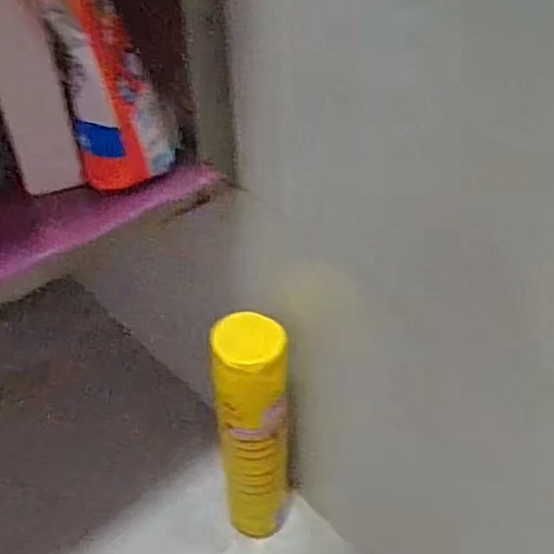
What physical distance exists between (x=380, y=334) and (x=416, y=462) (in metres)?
0.131

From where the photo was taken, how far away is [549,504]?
1.937 ft

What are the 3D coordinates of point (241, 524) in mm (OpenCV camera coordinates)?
(-40, 267, 693)

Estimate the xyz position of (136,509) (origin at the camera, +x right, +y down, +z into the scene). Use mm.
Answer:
(-161, 265, 723)

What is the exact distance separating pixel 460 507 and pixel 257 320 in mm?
277

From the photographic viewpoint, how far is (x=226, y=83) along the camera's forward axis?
47.5 centimetres

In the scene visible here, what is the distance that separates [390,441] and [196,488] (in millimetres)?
239

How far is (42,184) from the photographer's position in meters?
0.456

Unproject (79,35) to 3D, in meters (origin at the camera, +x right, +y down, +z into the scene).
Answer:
(-0.117, -0.143, 0.364)

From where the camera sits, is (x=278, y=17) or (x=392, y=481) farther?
(x=392, y=481)

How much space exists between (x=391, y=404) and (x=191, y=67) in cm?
38.7

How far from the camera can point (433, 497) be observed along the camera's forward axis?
0.639 m

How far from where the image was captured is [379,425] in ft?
2.147

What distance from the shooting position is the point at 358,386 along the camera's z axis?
654mm

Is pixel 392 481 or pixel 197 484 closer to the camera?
pixel 392 481

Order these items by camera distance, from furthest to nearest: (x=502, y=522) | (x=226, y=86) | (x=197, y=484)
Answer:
(x=197, y=484), (x=502, y=522), (x=226, y=86)

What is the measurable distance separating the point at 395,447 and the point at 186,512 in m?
0.250

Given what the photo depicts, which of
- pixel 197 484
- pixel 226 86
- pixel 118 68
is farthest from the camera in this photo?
pixel 197 484

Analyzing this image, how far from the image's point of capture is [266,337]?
0.542 m

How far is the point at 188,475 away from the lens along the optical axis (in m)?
0.754

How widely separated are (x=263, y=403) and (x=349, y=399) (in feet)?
0.444

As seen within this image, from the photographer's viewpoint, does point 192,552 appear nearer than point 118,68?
No

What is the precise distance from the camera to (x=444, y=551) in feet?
2.058
